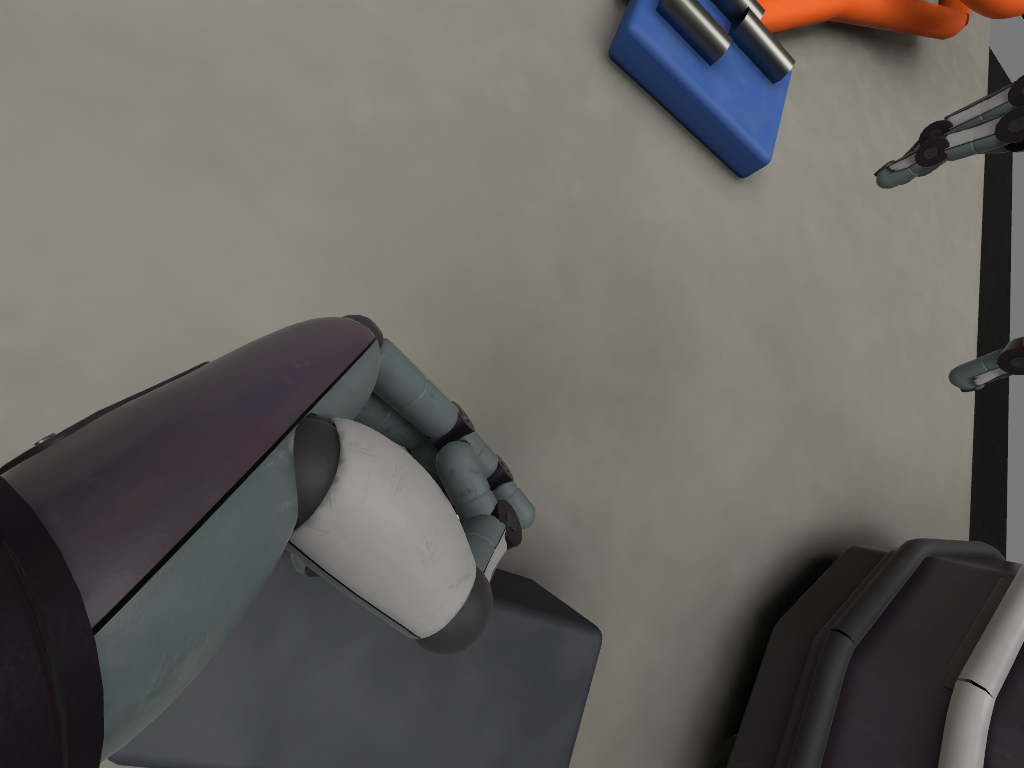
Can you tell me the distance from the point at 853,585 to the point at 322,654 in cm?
47.4

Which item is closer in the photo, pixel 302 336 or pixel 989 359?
pixel 302 336

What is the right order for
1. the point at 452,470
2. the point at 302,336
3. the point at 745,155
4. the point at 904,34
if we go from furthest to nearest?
the point at 904,34 → the point at 745,155 → the point at 452,470 → the point at 302,336

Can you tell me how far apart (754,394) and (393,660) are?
444 mm

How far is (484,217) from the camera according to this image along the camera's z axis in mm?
337

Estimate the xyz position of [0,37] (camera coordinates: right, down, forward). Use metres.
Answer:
(-0.284, -0.193, 0.223)

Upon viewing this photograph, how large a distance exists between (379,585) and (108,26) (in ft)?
1.231

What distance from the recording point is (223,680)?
15.9 cm

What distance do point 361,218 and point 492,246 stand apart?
10.4 centimetres

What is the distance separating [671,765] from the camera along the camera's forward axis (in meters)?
0.355

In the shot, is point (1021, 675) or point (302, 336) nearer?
point (302, 336)

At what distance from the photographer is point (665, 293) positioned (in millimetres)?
416

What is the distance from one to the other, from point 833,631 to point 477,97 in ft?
1.773

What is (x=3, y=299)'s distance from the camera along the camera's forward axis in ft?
0.696

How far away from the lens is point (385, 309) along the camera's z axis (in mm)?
295

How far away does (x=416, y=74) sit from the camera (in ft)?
1.068

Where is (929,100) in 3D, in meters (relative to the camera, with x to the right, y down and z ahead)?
(0.793, -0.539, 0.762)

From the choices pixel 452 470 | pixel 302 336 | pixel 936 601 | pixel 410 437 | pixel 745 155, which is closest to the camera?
pixel 302 336

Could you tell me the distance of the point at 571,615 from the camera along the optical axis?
238mm

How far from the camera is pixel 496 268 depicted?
0.337 metres

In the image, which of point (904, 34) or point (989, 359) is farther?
point (904, 34)

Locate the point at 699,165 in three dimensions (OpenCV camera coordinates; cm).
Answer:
(21.5, -25.1, 46.1)

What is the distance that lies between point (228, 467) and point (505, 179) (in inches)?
13.73
